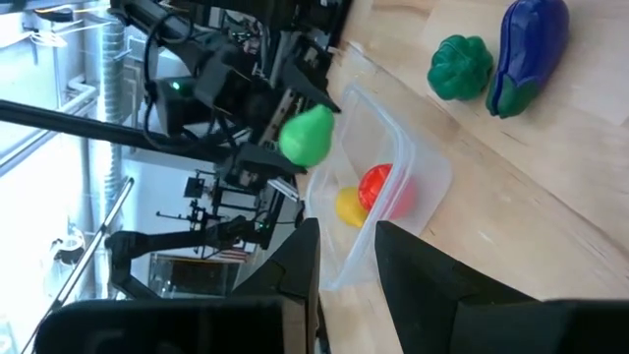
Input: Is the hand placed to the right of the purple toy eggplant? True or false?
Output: false
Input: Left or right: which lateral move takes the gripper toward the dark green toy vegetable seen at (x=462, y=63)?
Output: right
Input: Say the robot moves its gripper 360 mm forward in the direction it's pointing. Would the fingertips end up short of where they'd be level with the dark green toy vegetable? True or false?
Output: false
